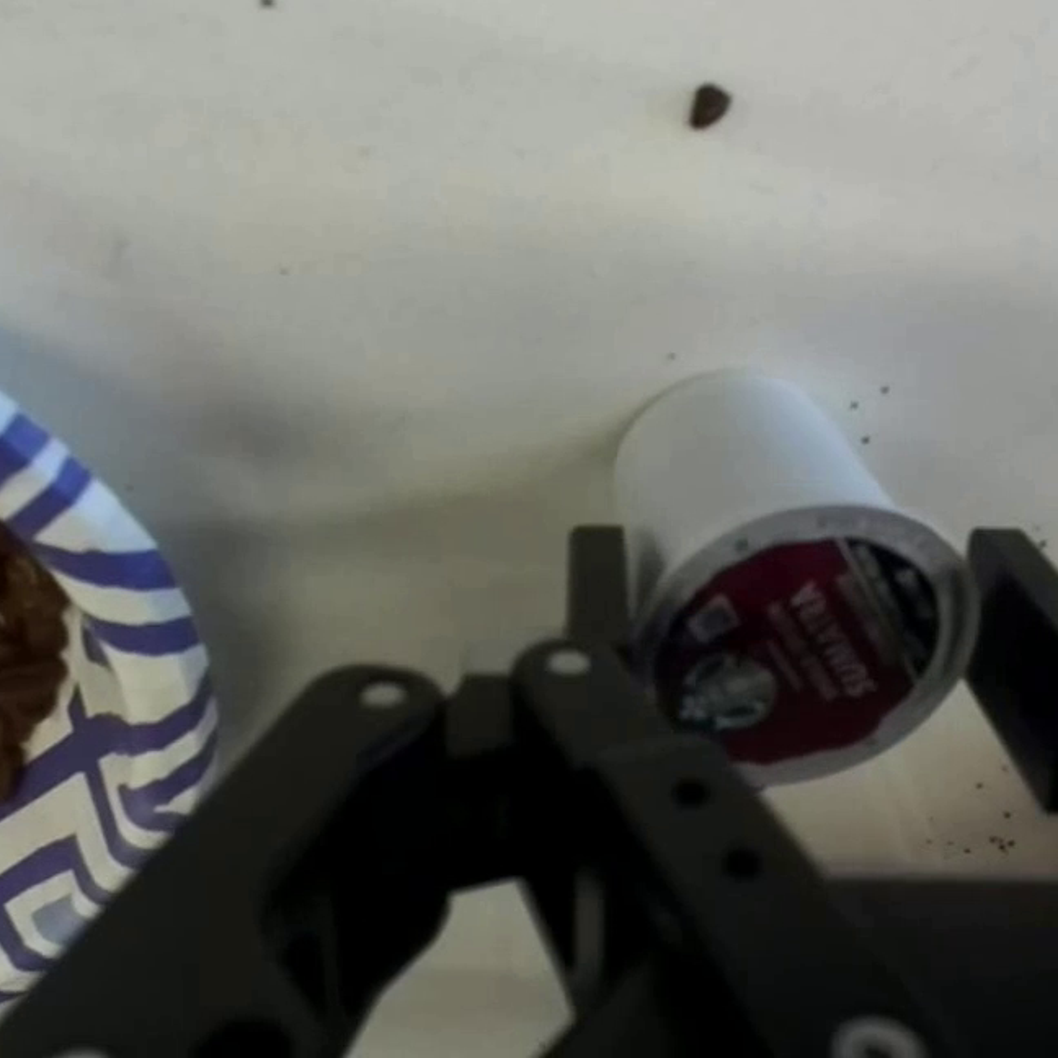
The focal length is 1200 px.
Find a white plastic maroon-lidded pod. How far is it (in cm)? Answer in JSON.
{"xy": [800, 590], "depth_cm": 15.4}
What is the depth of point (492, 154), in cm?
16.1
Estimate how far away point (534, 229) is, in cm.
16.7
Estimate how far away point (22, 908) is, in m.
0.195
